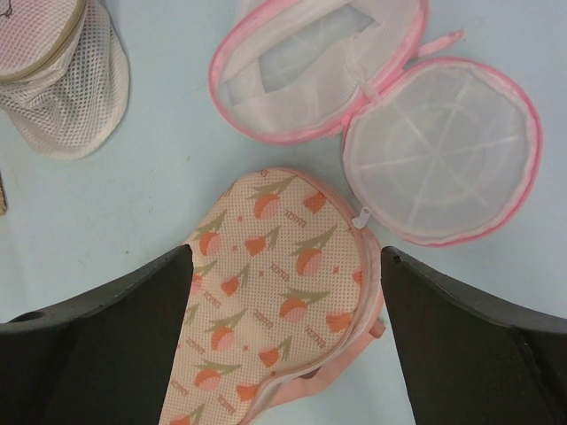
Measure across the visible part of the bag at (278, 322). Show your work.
True size ~ 23.3 cm
Endpoints: (266, 408), (301, 172)
Apparent size = sqrt((301 - 266)**2 + (408 - 172)**2) = 239 px
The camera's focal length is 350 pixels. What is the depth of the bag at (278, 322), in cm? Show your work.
Distance from the camera = focal length * true size / apparent size = 350 * 23.3 / 239 = 34.1 cm
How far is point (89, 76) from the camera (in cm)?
36.9
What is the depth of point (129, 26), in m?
0.39
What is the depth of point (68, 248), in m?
0.42
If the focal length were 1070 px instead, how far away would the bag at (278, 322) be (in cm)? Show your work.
Distance from the camera = focal length * true size / apparent size = 1070 * 23.3 / 239 = 104.3 cm
